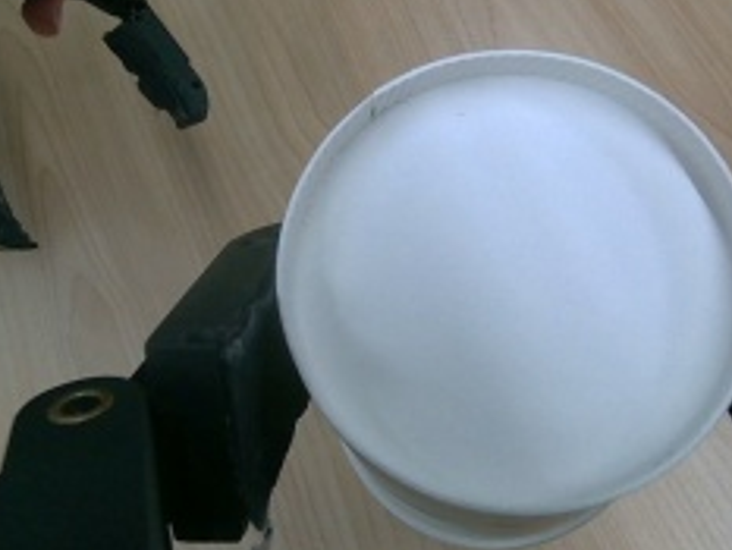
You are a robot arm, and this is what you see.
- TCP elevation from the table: 6.5 inches
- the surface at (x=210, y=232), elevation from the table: 0.0 inches
